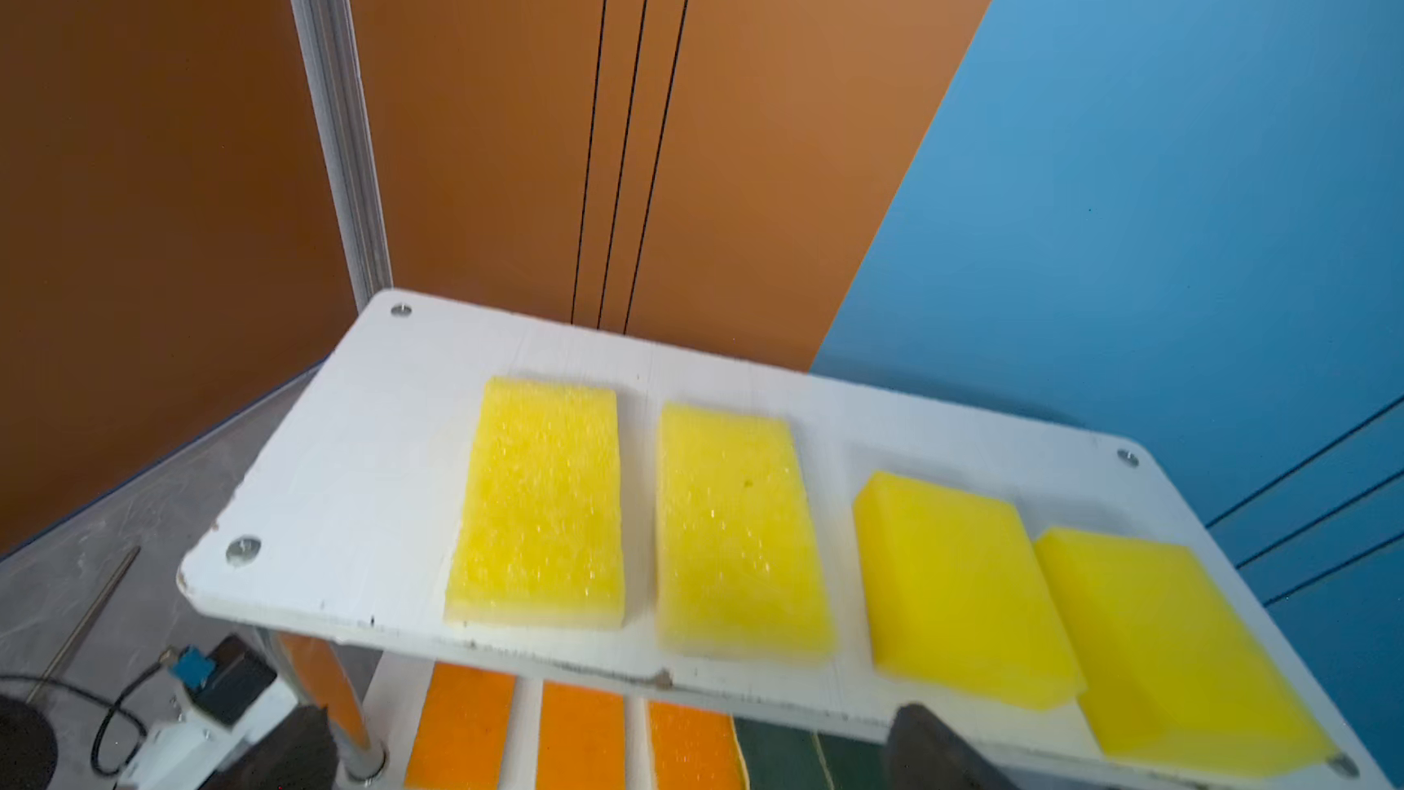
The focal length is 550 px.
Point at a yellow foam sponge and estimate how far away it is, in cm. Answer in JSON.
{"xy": [540, 559], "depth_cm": 21.3}
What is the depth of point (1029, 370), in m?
0.43
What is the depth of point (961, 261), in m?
0.42
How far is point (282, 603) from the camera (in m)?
0.21
